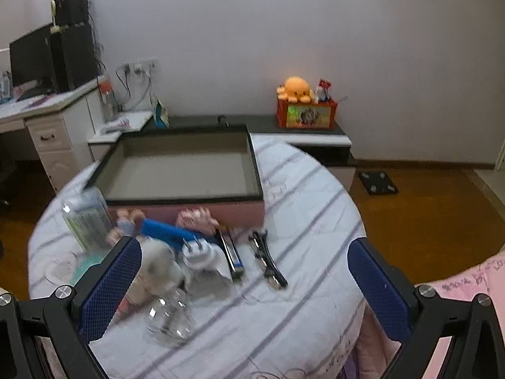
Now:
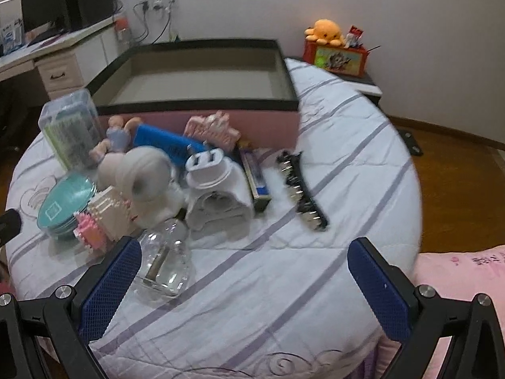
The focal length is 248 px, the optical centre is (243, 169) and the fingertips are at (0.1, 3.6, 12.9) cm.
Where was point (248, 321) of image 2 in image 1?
[234, 352]
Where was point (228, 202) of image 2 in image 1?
[214, 274]
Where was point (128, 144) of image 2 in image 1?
[135, 231]
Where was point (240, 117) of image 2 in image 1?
[218, 208]
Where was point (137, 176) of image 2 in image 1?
[150, 262]
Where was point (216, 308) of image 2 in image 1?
[212, 345]
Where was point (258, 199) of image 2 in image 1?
[235, 271]
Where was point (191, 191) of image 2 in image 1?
[188, 269]
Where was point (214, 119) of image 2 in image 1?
[199, 215]
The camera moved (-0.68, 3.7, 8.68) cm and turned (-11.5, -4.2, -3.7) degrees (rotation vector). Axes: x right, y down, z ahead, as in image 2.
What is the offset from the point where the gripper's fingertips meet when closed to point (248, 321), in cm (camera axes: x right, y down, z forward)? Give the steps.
Match in image 1: (234, 352)
Lens distortion: too large to triangulate
Estimated depth ≈ 14.6 cm
Right of the camera ≈ 0.4 cm
Down from the camera ≈ 10.3 cm
From the fingertips = (right, down, depth) − fingertips = (0.4, 10.3, 14.6) − (0.1, 3.6, 12.9) = (0.3, 6.7, 1.7) cm
Between the fingers? no
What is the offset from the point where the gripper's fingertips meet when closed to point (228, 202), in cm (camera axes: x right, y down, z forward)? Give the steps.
Match in image 1: (214, 274)
Lens distortion: too large to triangulate
Estimated depth ≈ 20.1 cm
Right of the camera = (x − centre x) × depth ÷ focal length = (228 − 243) × 20.1 ÷ 248 = -1.2 cm
Down from the camera = (y − centre y) × depth ÷ focal length = (202 − 169) × 20.1 ÷ 248 = 2.7 cm
From the fingertips = (right, down, depth) − fingertips = (-1.2, 2.7, 20.1) − (0.1, 3.6, 12.9) = (-1.3, -0.9, 7.2) cm
Between the fingers? no
